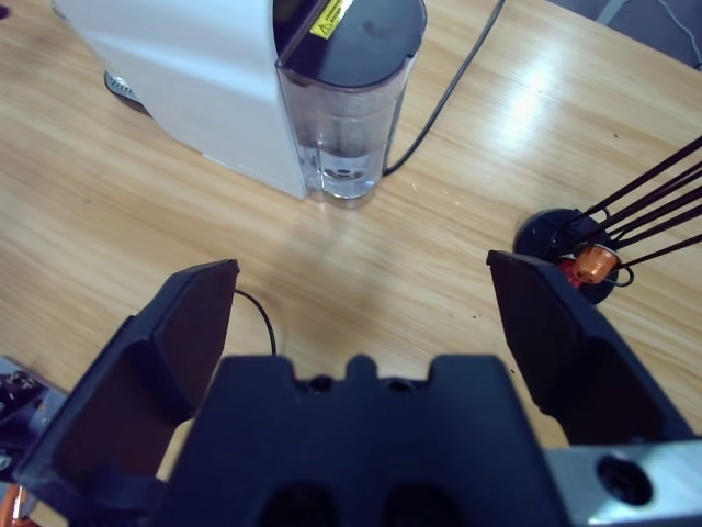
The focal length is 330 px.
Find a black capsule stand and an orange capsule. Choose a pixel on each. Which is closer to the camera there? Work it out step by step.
Black capsule stand: at (554, 235), depth ≈ 34.4 cm
Orange capsule: at (596, 262), depth ≈ 27.5 cm
Compare the depths: 27.5 < 34.4
Closer to the camera: orange capsule
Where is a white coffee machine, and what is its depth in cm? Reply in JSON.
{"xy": [283, 88], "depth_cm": 20.8}
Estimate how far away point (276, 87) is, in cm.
20.7
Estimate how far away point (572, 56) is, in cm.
41.7
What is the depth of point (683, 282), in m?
0.350
